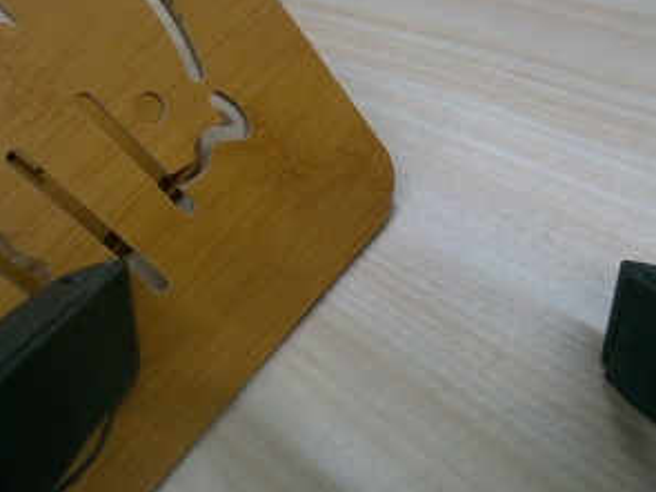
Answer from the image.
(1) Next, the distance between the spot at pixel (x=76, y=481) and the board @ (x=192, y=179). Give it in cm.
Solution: about 5.7 cm
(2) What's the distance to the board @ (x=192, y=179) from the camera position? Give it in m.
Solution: about 0.086 m
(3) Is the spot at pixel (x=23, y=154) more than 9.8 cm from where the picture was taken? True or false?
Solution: false
